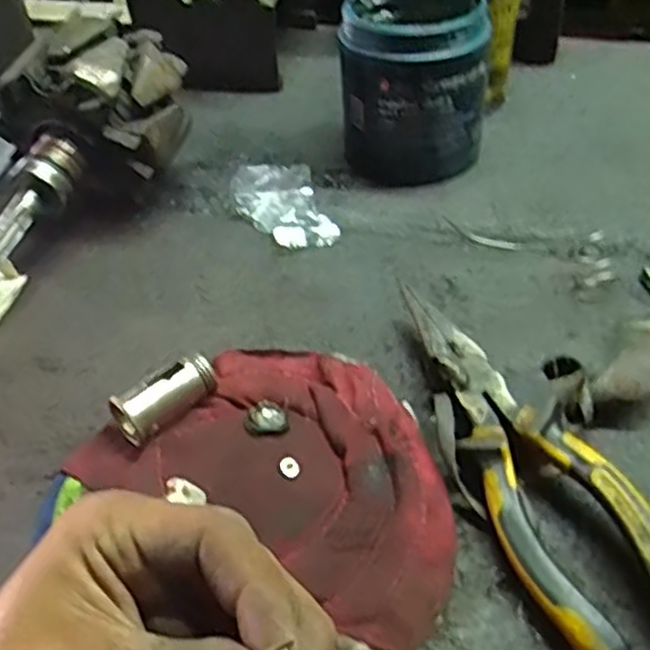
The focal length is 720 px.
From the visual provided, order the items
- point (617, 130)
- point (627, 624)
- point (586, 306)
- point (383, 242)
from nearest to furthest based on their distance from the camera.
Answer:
point (627, 624), point (586, 306), point (383, 242), point (617, 130)

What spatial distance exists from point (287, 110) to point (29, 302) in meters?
0.253

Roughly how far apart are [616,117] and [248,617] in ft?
1.531

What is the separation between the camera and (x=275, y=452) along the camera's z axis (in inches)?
11.99

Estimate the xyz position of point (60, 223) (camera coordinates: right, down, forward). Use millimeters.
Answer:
(-165, -63, 449)

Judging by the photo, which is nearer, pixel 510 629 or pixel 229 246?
pixel 510 629

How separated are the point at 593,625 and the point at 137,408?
20.2cm

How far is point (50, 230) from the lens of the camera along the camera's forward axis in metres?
0.447

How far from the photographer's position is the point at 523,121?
53.0 centimetres

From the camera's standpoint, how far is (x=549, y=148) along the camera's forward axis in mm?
495

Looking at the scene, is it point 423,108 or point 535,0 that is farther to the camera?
point 535,0

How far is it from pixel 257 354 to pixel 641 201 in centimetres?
26.1

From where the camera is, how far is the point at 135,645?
20.2 cm

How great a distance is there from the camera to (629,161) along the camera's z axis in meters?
0.478

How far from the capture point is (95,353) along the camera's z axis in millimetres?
381

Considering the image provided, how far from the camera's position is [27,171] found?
0.407m

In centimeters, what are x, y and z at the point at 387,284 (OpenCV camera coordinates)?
(3.5, -2.3, 40.7)

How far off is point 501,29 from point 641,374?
28.9 cm

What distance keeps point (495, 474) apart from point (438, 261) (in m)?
0.165

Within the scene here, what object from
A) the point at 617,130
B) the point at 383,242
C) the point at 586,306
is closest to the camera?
the point at 586,306

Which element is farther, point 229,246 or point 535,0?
point 535,0

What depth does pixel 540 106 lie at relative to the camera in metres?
0.545

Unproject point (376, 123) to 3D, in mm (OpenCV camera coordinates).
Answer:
(32, -126, 449)
